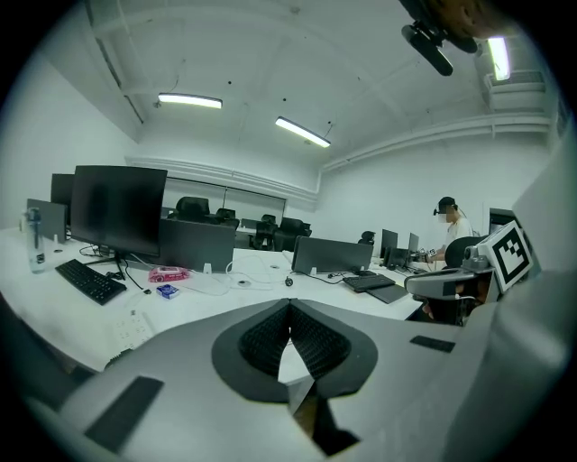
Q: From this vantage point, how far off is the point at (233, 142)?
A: It's 2.94 m away.
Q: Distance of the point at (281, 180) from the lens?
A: 3.44 m.
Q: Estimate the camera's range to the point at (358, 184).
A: Close to 2.88 m.
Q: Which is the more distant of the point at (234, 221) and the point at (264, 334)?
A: The point at (234, 221) is further.
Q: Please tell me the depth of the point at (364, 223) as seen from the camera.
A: The depth is 2.64 m.
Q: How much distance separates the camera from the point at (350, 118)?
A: The point at (350, 118) sits about 2.19 m away.
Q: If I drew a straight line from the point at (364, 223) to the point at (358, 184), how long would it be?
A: Roughly 0.96 m.
